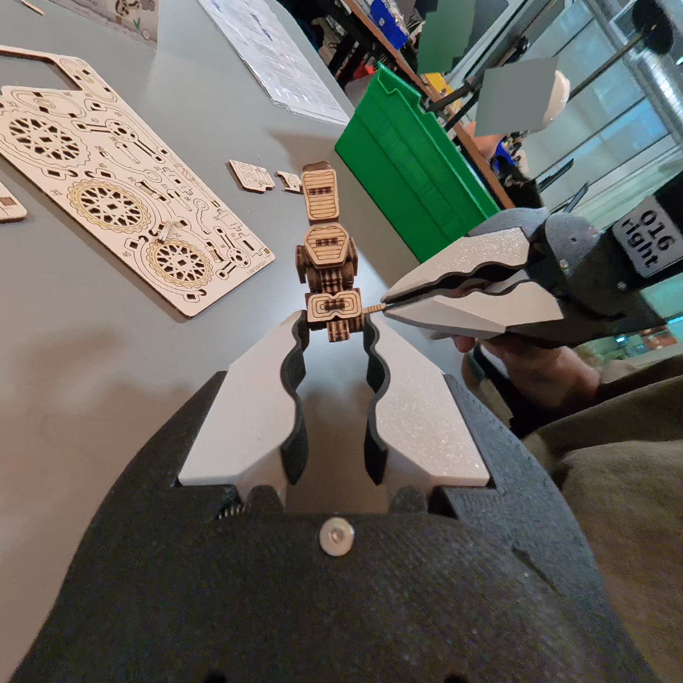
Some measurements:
| distance camera to the grey table at (192,122) | 0.227 metres |
| the wooden model at (331,255) to the punched part sheet at (111,192) dist | 0.132 metres |
| the green bin at (406,162) camera distance | 0.365 metres |
